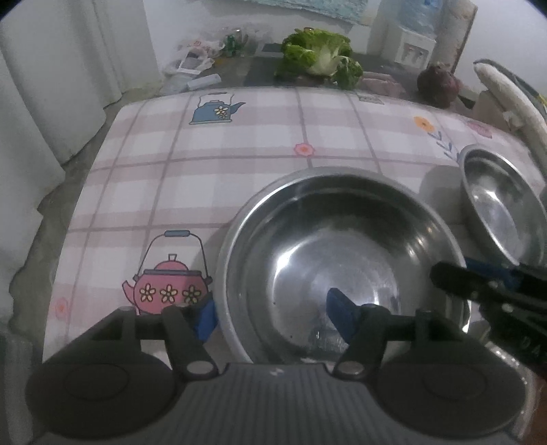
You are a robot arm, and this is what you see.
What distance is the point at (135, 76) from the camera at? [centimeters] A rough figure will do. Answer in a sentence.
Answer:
The camera is 114 centimetres from the point at (135, 76).
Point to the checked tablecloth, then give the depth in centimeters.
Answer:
(239, 164), 24 centimetres
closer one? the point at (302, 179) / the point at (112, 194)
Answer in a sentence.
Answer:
The point at (302, 179) sits closer.
